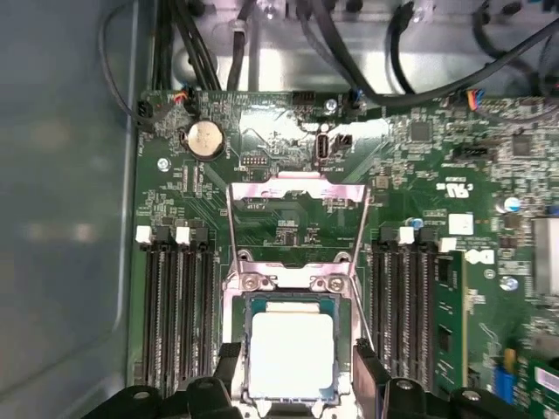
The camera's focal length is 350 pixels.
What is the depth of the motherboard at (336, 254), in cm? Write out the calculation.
True span ≈ 22.8 cm
Opposite edges: (133, 254), (552, 254)
Span in the image = 552 - 133 = 419 px
Distance = focal length * true span / span in the image = 350 * 22.8 / 419 = 19.0 cm
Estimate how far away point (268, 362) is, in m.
0.182
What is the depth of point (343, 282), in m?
0.187
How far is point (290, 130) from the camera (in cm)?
19.9
